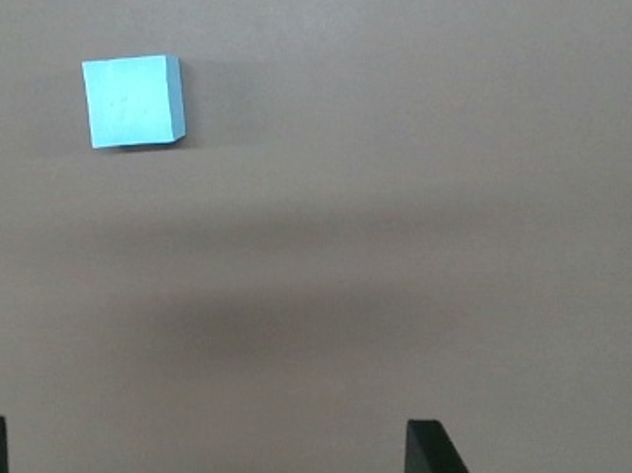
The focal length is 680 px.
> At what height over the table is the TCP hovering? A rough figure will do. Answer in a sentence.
The tool tip's height over the table is 373 mm.
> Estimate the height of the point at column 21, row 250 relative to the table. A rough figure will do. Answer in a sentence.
The point at column 21, row 250 is 0 mm above the table.
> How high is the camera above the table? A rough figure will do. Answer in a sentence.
The lens's height over the table is 524 mm.
